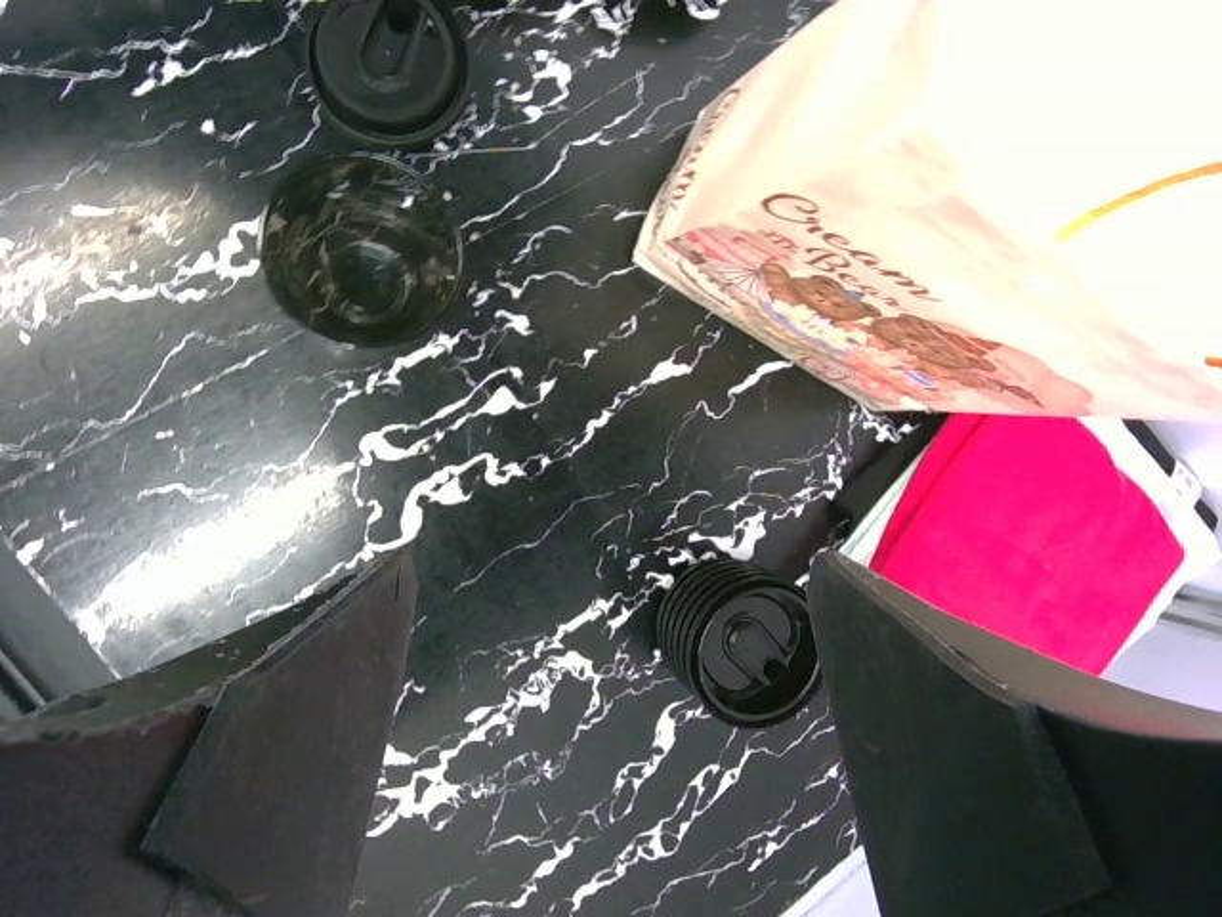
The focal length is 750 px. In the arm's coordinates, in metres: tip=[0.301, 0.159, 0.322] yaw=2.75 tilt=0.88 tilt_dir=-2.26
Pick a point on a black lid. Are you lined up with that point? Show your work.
Black lid: at (388, 58)
Where the gripper would land if lowered vertically: (442, 478)
Error right in the picture ≈ -0.026 m
Error up in the picture ≈ 0.237 m
Picture right, in the arm's axes = (cos(yaw), sin(yaw)) = (cos(2.75), sin(2.75)) = (-0.924, 0.382)
Picture up, in the arm's axes = (-sin(yaw), cos(yaw)) = (-0.382, -0.924)
Move = error right × picture right + error up × picture up = -0.026 × (-0.924, 0.382) + 0.237 × (-0.382, -0.924) = (-0.067, -0.229) m
New position = tip + move = (0.301, 0.159) + (-0.067, -0.229) = (0.234, -0.070) m
Distance to move = √((-0.067)² + (-0.229)²) = 0.239 m
Lined up (within 0.02 m)? 0.239 ≥ 0.02, so no
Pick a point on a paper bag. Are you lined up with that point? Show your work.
Paper bag: at (951, 201)
Where the gripper would land if lowered vertically: (442, 478)
Error right in the picture ≈ 0.137 m
Error up in the picture ≈ 0.100 m
Picture right, in the arm's axes = (cos(yaw), sin(yaw)) = (cos(2.75), sin(2.75)) = (-0.924, 0.382)
Picture up, in the arm's axes = (-sin(yaw), cos(yaw)) = (-0.382, -0.924)
Move = error right × picture right + error up × picture up = 0.137 × (-0.924, 0.382) + 0.100 × (-0.382, -0.924) = (-0.165, -0.040) m
New position = tip + move = (0.301, 0.159) + (-0.165, -0.040) = (0.136, 0.119) m
Distance to move = √((-0.165)² + (-0.040)²) = 0.170 m
Lined up (within 0.02 m)? 0.170 ≥ 0.02, so no
